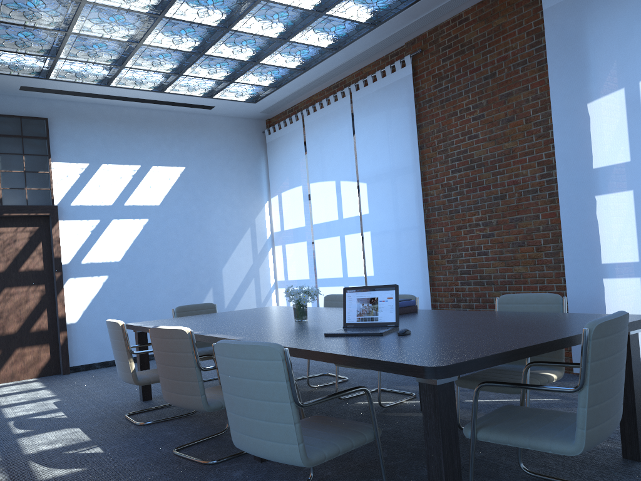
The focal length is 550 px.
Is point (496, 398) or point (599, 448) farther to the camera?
point (496, 398)

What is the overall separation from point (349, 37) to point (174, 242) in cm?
428

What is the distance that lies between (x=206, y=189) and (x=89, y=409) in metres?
4.72

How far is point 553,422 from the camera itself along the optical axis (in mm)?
2665

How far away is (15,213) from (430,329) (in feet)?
21.7

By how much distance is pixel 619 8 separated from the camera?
4.79 metres

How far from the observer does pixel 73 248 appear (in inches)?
322

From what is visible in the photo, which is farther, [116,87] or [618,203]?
[116,87]

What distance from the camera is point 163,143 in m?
9.02

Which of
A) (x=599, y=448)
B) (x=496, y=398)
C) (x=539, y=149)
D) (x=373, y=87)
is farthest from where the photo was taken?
(x=373, y=87)

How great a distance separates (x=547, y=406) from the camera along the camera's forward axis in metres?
4.37

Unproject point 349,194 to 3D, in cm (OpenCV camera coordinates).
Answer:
(42, -99, 807)

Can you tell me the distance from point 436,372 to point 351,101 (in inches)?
257

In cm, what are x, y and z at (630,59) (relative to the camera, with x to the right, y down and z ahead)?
(265, -173, 474)

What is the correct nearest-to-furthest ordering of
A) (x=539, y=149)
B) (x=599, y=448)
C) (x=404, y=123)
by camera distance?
(x=599, y=448)
(x=539, y=149)
(x=404, y=123)

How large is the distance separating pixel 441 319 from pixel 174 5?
421 cm

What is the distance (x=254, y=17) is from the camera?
605cm

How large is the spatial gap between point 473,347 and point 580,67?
3748mm

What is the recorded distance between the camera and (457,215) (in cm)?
652

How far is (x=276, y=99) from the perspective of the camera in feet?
29.3

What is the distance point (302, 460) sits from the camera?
244 cm

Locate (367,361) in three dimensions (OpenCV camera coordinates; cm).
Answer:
(21, 44, 249)

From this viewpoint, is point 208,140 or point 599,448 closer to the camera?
point 599,448
